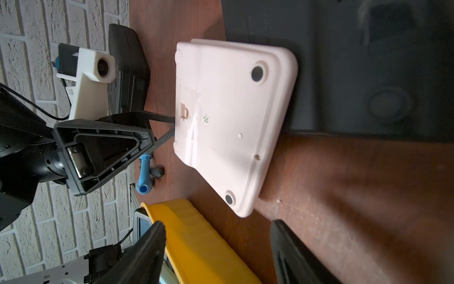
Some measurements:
Prompt: Is the round stamp @ column 206, row 120 on the left or right of the gripper as seen in the photo? Return JSON.
Response: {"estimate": "left"}

Prompt: Work out whether, in its camera frame, the gripper shifts up or down to point straight at the round stamp @ column 206, row 120. Return JSON.
Response: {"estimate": "up"}

Prompt: How far in the gripper's pointing direction does the round stamp @ column 206, row 120 lie beyond the fingertips, in centimetres? Return JSON.
Response: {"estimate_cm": 6.9}

